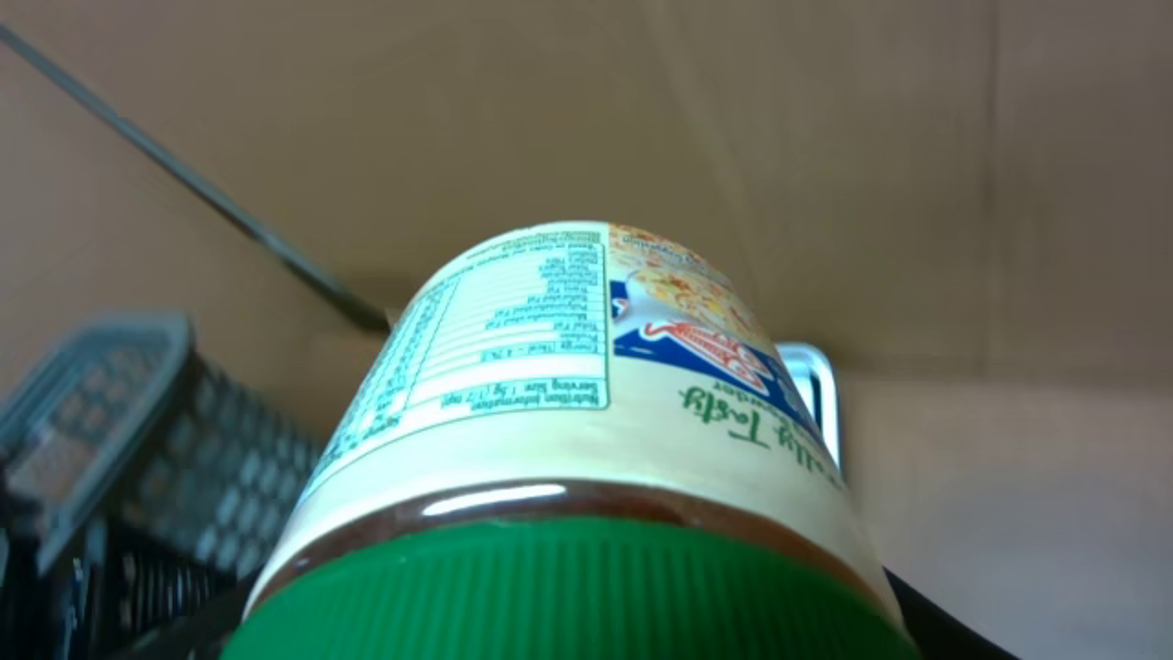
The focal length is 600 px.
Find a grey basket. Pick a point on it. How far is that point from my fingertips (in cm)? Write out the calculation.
Where the fingertips would meet: pixel (580, 545), depth ≈ 9.5 cm
Grey basket: pixel (143, 442), depth ≈ 45.9 cm
Forward = object depth - fingertip depth = 45.9 - 9.5 = 36.4 cm
Right of the fingertips ≈ -34.1 cm
Down from the fingertips ≈ 5.5 cm
Total distance = sqrt(forward^2 + right^2 + down^2) = sqrt(36.4^2 + (-34.1)^2 + 5.5^2) = 50.2 cm
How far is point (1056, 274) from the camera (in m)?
0.340
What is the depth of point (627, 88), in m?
0.342
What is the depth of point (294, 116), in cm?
50.0
